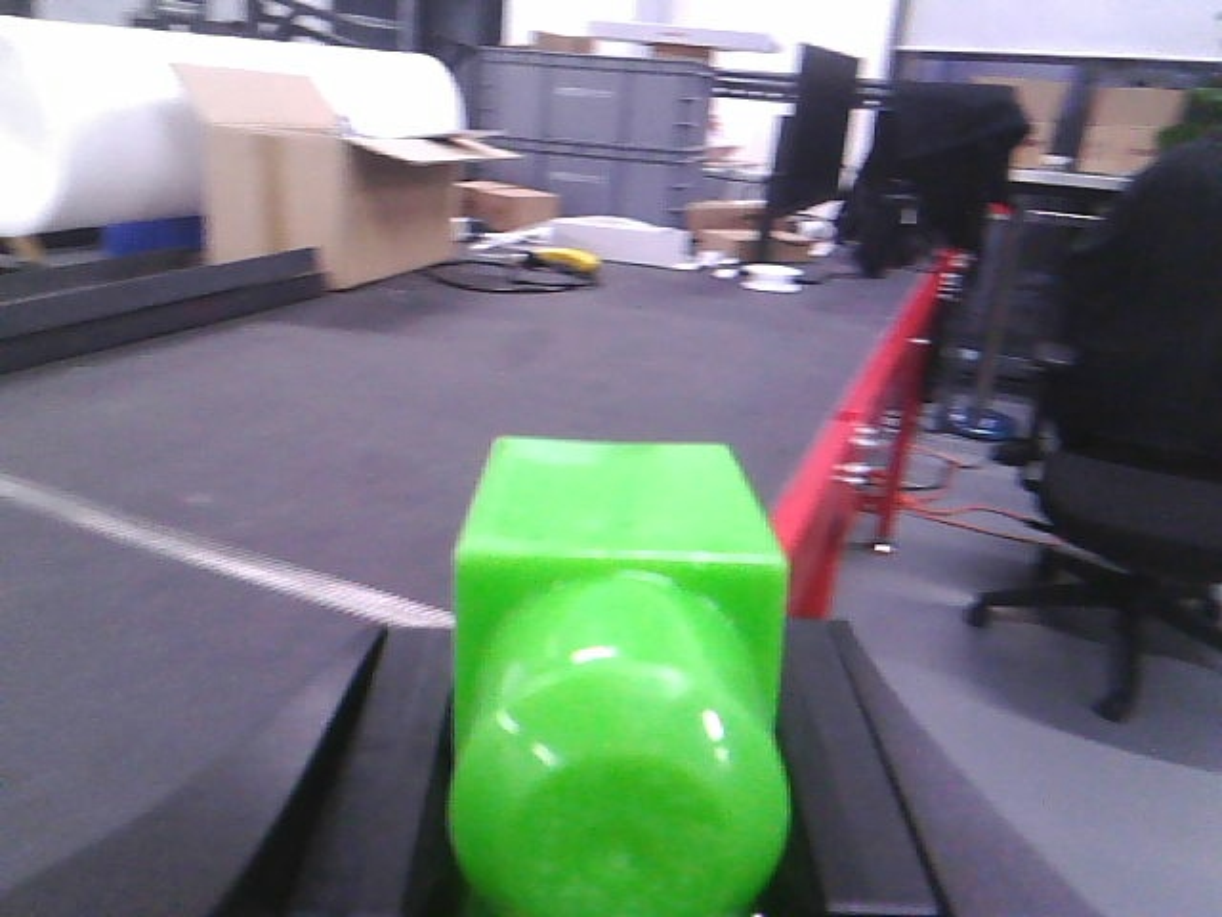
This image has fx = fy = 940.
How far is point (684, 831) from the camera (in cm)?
8.1
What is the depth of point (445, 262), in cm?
193.9
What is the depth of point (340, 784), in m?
0.091
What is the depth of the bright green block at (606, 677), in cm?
9.5
